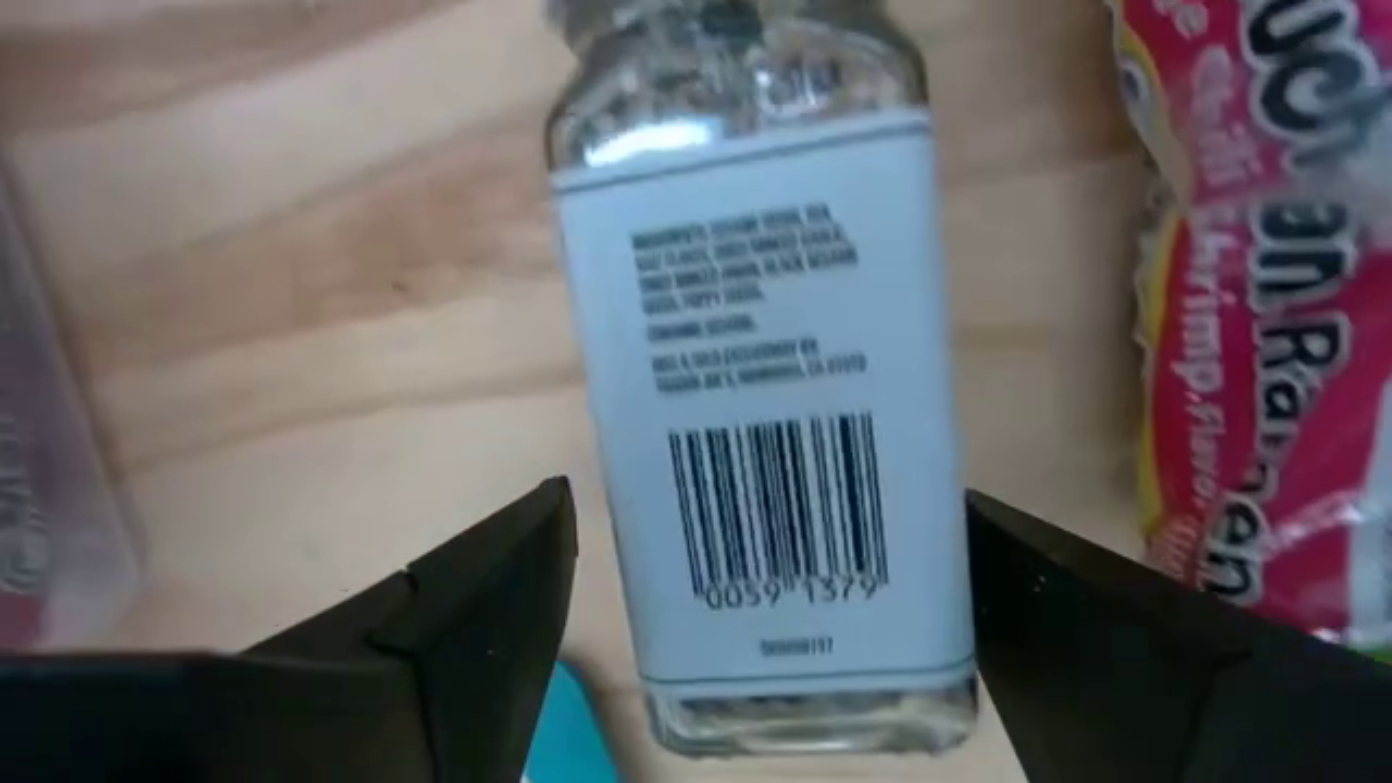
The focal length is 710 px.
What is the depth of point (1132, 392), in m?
0.111
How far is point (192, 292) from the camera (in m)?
0.135
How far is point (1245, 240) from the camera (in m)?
0.085
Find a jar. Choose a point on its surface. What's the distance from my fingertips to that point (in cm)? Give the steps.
Where the fingertips would meet: at (765, 516), depth ≈ 10.9 cm
Jar: at (742, 127), depth ≈ 7.1 cm
Ahead = object depth − fingertip depth = 7.1 − 10.9 = -3.8 cm
Right of the fingertips ≈ -0.6 cm
Down from the fingertips ≈ -4.6 cm
Total distance = √(ahead² + right² + down²) = √((-3.8)² + (-0.6)² + (-4.6)²) = 6.0 cm
